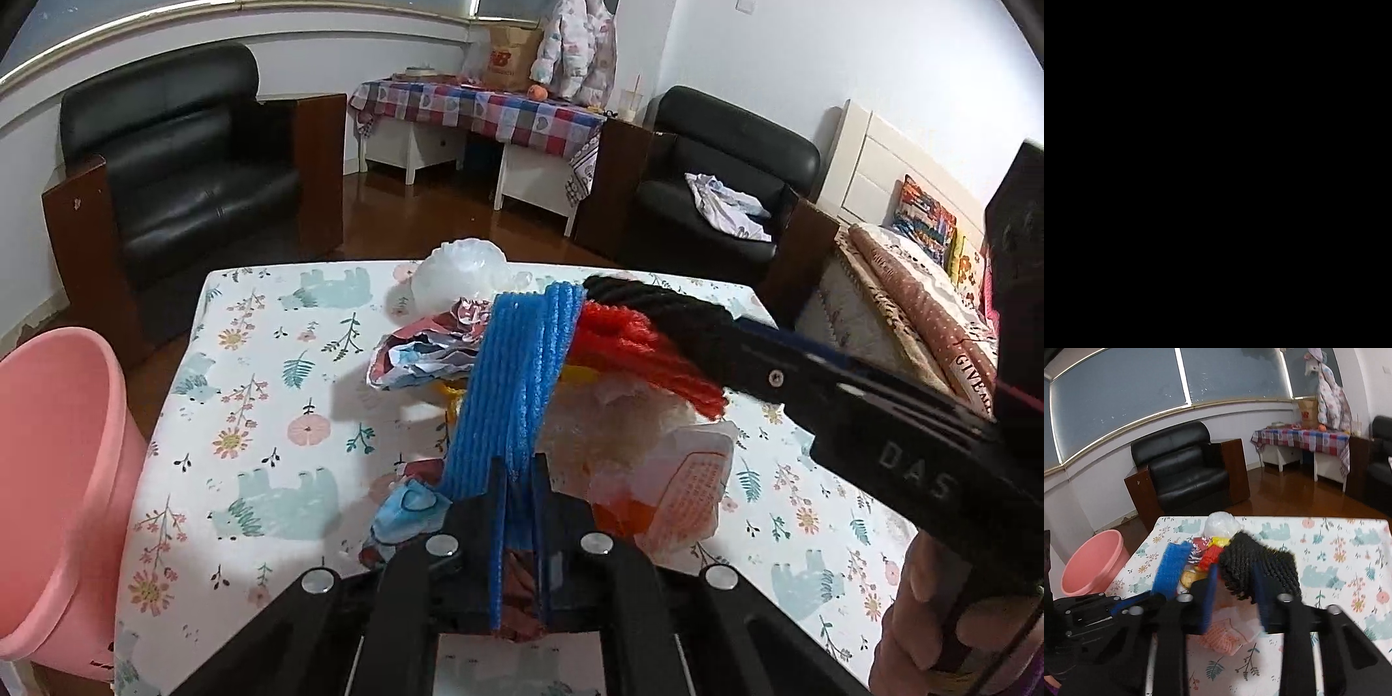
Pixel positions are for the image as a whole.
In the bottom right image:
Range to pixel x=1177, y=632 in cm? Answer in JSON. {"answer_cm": 5.5}
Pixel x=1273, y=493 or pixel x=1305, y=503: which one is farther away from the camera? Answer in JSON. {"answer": "pixel x=1273, y=493"}
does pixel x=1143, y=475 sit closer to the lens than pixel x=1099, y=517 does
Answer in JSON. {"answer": true}
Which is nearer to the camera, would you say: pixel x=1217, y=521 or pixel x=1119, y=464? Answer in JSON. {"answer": "pixel x=1217, y=521"}
